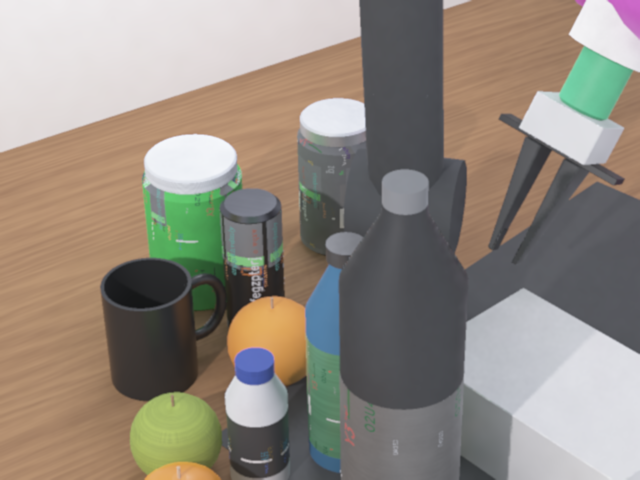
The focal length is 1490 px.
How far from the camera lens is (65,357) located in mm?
1319

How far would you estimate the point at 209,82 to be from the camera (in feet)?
5.68

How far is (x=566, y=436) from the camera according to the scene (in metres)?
1.11

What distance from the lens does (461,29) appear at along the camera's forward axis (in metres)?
1.84

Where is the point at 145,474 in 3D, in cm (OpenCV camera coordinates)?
(-14.0, 18.8, 119.3)

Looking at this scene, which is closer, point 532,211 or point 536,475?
point 536,475

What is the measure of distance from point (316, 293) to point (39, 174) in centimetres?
55.0

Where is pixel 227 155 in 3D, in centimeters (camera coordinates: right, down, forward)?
(-8.2, -7.5, 132.4)

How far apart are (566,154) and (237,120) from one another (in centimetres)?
54.4

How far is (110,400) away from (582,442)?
40.8 cm

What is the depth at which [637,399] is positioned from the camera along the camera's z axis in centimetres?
114.3

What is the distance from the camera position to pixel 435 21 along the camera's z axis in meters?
1.12

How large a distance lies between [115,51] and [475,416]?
67.9 centimetres

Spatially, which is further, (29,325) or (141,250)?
(141,250)

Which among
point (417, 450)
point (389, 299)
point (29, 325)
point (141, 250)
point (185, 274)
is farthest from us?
point (141, 250)

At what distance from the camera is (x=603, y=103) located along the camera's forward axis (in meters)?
1.21

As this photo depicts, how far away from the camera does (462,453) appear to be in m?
1.20
